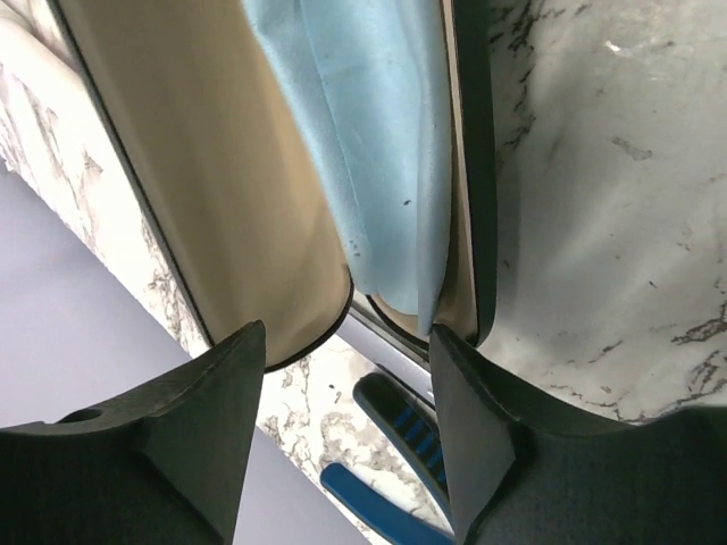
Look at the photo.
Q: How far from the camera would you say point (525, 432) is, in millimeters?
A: Approximately 63 millimeters.
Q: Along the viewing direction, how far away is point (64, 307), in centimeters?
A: Approximately 43.9 centimeters.
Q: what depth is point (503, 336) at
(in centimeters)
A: Approximately 15.9 centimeters.
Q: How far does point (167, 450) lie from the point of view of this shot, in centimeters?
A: Approximately 7.7 centimeters.
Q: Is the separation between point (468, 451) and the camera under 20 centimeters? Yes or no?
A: Yes.
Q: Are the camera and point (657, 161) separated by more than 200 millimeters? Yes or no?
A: No.
